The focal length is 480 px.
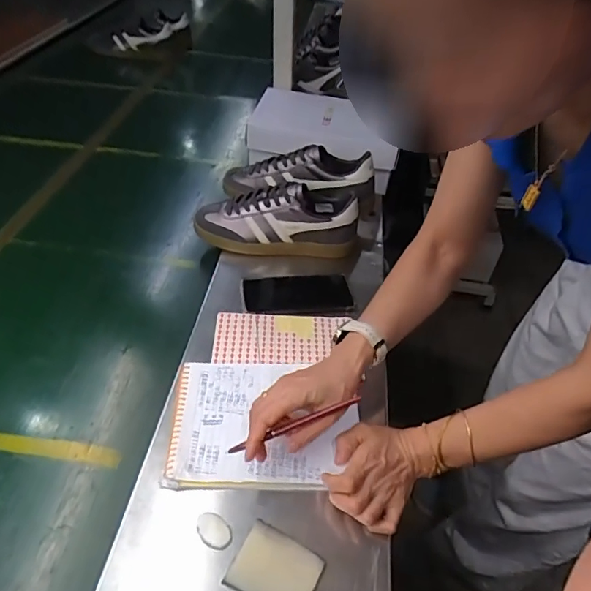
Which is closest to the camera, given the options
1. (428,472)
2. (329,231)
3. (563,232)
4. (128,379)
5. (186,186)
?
(563,232)

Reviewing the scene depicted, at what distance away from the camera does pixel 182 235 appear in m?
0.860

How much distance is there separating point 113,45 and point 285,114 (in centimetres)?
81.1

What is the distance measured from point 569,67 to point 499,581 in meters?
1.038

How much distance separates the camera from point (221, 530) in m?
0.474

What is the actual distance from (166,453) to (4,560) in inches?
6.85

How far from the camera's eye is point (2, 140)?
3.369ft

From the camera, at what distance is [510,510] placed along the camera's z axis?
0.826 m

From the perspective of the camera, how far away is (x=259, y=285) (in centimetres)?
72.1

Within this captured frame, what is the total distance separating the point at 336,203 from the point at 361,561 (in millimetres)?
521

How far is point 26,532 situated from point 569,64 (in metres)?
0.604

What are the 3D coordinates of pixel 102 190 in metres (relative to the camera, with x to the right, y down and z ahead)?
(-0.348, -0.189, 0.871)

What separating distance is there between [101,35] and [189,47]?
25.8 centimetres

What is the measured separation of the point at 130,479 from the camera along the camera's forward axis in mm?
542

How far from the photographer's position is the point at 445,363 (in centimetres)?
170.0

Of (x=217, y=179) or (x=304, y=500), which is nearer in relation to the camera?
(x=304, y=500)

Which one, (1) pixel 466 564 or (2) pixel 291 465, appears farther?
(1) pixel 466 564

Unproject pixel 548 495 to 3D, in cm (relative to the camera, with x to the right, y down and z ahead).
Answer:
(39.6, 31.3, 75.8)

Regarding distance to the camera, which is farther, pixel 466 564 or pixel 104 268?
pixel 466 564

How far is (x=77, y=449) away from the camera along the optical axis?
0.559 m

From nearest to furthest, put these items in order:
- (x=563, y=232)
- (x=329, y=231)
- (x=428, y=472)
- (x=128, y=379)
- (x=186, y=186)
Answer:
(x=563, y=232)
(x=428, y=472)
(x=128, y=379)
(x=329, y=231)
(x=186, y=186)

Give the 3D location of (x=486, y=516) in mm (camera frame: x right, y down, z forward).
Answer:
(352, 407, 889)

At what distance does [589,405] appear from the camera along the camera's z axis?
39.6cm
